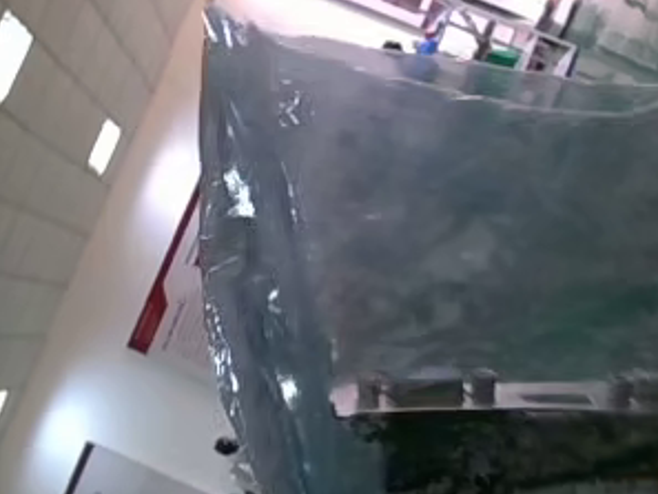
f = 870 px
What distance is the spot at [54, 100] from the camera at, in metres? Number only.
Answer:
6.477
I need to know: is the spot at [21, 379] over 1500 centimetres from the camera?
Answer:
No
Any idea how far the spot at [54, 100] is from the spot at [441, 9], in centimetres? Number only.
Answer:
364.1
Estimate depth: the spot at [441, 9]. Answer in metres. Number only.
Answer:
8.019
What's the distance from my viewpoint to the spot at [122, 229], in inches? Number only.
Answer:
328.8
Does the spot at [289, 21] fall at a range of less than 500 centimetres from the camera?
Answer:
No
